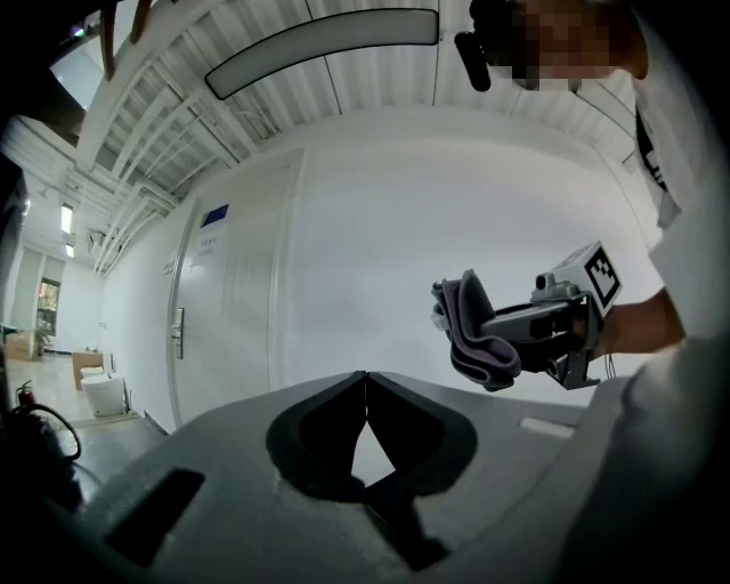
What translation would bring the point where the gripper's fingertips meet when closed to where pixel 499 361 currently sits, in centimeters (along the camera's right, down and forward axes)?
(11.6, 1.3, 1.9)

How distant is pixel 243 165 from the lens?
1.03 m

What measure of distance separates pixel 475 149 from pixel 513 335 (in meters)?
1.16

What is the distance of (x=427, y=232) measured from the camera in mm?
668

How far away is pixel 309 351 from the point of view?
2.110 feet

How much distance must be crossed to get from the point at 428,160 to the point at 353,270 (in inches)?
28.50

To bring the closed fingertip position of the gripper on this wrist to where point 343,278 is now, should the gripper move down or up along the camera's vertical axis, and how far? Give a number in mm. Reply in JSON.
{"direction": "up", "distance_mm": 96}

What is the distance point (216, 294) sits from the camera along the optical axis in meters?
0.80

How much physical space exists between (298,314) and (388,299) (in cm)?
37.3

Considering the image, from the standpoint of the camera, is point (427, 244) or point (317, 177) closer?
point (427, 244)

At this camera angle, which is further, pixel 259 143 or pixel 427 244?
pixel 259 143

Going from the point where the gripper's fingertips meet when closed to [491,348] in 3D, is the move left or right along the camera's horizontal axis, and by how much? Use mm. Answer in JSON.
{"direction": "right", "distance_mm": 113}

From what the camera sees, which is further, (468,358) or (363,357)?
(363,357)

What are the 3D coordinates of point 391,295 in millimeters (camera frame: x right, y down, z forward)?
(101, 24, 635)

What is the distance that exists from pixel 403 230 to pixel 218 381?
1204 millimetres

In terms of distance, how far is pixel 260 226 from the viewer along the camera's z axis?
0.83 metres

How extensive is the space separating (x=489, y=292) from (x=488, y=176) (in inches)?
25.03

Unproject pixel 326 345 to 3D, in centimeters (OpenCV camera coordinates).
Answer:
(-14.6, 21.4, 63.8)

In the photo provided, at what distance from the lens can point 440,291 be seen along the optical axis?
0.18 meters

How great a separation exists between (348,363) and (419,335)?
0.28m

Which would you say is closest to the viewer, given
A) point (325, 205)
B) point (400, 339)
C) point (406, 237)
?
point (400, 339)

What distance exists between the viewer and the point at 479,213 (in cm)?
64.9

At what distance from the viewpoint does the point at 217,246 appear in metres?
0.87

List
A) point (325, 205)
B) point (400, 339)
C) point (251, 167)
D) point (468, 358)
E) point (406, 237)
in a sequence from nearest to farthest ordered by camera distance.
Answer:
1. point (468, 358)
2. point (400, 339)
3. point (406, 237)
4. point (325, 205)
5. point (251, 167)

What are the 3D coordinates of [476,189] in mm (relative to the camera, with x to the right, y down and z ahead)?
(536, -481, 677)

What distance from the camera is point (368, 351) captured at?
0.60m

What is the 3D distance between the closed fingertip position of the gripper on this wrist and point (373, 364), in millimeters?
530
